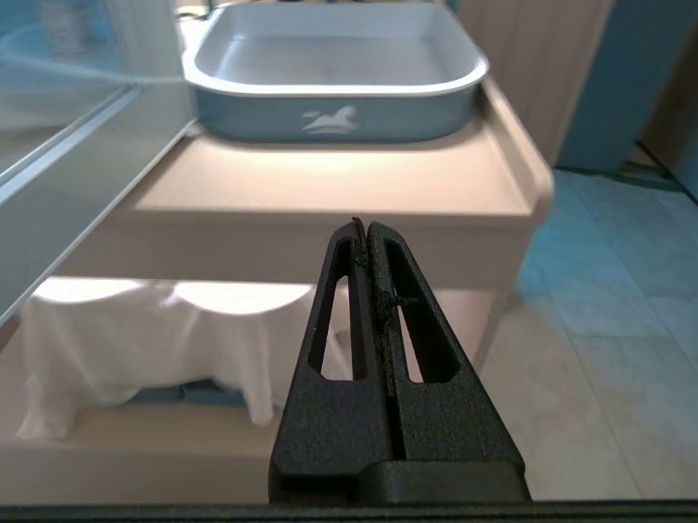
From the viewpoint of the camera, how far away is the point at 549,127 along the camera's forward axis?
1086 millimetres

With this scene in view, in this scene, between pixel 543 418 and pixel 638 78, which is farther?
pixel 638 78

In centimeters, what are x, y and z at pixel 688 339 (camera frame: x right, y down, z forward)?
(99.0, 22.8, 142.4)

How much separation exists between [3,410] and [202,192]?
65.7 centimetres

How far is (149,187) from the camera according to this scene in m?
0.431

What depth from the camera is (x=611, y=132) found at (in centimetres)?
198.6

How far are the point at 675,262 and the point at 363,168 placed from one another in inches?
62.91

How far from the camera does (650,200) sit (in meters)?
1.868

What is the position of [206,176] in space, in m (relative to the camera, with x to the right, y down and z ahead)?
(-0.136, -0.082, 0.449)

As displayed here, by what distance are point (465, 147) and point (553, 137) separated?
2.363ft

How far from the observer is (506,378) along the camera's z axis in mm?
1313

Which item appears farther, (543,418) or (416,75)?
(543,418)

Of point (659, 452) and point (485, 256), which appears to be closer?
point (485, 256)

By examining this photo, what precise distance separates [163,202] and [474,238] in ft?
0.923

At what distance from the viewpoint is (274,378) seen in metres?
0.698

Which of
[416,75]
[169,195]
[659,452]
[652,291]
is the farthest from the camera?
[652,291]

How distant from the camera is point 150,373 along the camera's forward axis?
0.735 metres

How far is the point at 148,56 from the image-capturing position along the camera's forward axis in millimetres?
423

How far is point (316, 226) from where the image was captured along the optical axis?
42.2cm

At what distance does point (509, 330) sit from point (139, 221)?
1.223 metres

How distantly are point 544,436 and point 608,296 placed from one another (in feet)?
1.845

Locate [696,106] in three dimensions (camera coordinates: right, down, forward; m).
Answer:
(1.364, -0.611, 1.925)

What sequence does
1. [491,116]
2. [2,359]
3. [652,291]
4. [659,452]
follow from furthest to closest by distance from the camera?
[652,291]
[659,452]
[2,359]
[491,116]
